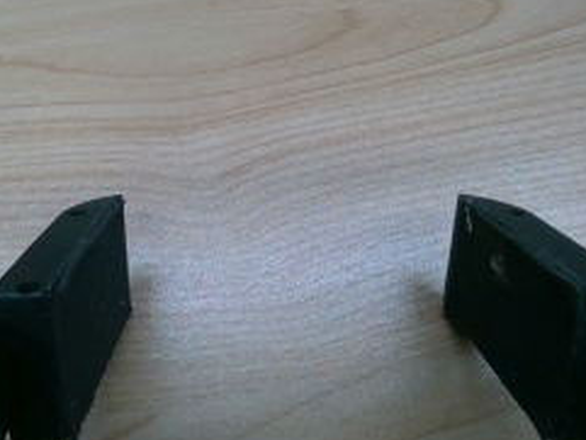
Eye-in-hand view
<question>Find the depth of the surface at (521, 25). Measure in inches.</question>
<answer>Measured from the camera, the surface at (521, 25) is 5.9in away.</answer>
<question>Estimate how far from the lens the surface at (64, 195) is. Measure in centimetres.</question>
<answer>In this image, the depth of the surface at (64, 195) is roughly 11.2cm.</answer>
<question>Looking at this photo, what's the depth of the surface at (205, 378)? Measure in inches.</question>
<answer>The camera sees the surface at (205, 378) at a depth of 3.9in.</answer>
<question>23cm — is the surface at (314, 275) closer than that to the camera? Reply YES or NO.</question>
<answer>YES.</answer>
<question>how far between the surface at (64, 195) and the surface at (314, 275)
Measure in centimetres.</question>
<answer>Measured point to point, the surface at (64, 195) and the surface at (314, 275) are 5.8cm apart.</answer>
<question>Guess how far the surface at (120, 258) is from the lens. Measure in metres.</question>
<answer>The surface at (120, 258) sits 0.083m from the camera.</answer>
